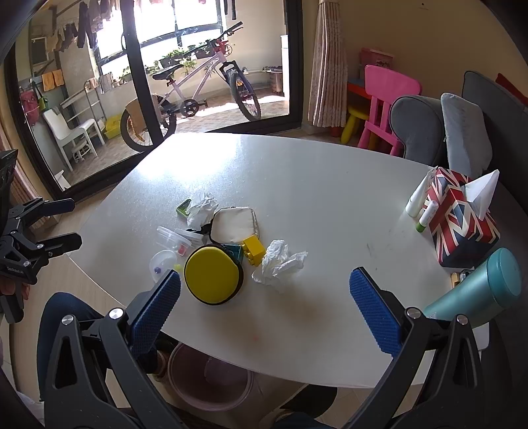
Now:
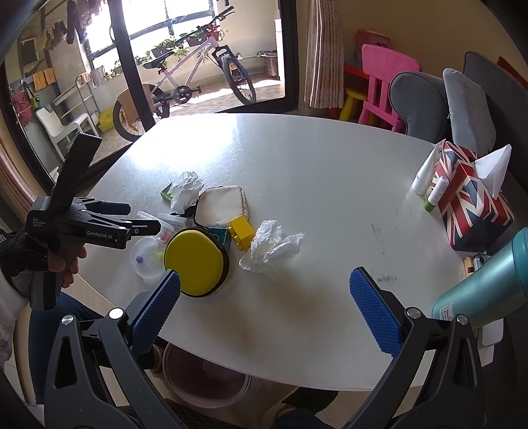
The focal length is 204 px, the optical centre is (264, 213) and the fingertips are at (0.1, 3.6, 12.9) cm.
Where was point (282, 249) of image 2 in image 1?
[289, 265]
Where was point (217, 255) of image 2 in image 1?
[233, 269]
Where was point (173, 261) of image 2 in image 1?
[192, 273]
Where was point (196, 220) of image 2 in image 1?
[212, 237]
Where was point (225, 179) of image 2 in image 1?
[237, 199]
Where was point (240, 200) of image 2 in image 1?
[251, 220]
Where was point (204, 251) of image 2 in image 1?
[221, 266]
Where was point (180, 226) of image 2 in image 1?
[197, 241]
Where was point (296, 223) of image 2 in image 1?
[299, 241]
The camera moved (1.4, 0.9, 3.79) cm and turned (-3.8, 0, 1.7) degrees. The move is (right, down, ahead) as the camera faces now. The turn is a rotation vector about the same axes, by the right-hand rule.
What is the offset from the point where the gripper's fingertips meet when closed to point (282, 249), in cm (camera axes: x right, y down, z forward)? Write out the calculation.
Match in image 1: (289, 265)
Lens distortion: small
Without the rotation = (289, 265) rotated by (3.8, 0, -1.7) degrees = (290, 250)
Shift in x = 290 − 282 = 8 px, too small to triangulate
Estimated depth ≈ 21.8 cm
Right of the camera = (x − centre x) × depth / focal length = (282 − 264) × 21.8 / 204 = 1.9 cm
Down from the camera = (y − centre y) × depth / focal length = (249 − 213) × 21.8 / 204 = 3.8 cm
From the fingertips = (right, down, depth) − fingertips = (1.9, 3.8, 21.8) − (0.1, 3.6, 12.9) = (1.8, 0.2, 8.9) cm
Between the fingers? no
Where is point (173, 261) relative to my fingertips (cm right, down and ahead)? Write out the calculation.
Match in image 1: (192, 273)
Lens distortion: too large to triangulate
Estimated depth ≈ 21.0 cm
Right of the camera ≈ -10.3 cm
Down from the camera ≈ 5.4 cm
From the fingertips = (right, down, depth) − fingertips = (-10.3, 5.4, 21.0) − (0.1, 3.6, 12.9) = (-10.4, 1.8, 8.1) cm
Between the fingers? no
